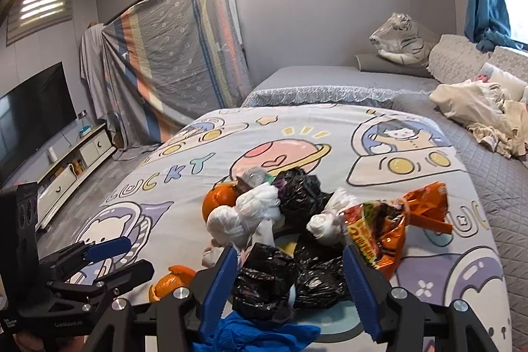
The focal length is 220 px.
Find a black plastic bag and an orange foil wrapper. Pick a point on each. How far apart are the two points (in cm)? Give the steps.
Black plastic bag: pixel (302, 197), depth ≈ 23.5 cm
Orange foil wrapper: pixel (374, 225), depth ≈ 21.5 cm
Difference in the image plane ≈ 7.9 cm
Depth difference = 23.5 - 21.5 = 2.0 cm
Distance = √(difference in the image plane² + depth difference²) = √(7.9² + 2.0²) = 8.1 cm
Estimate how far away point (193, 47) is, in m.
1.507
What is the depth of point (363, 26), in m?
1.650
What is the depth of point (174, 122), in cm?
196.0
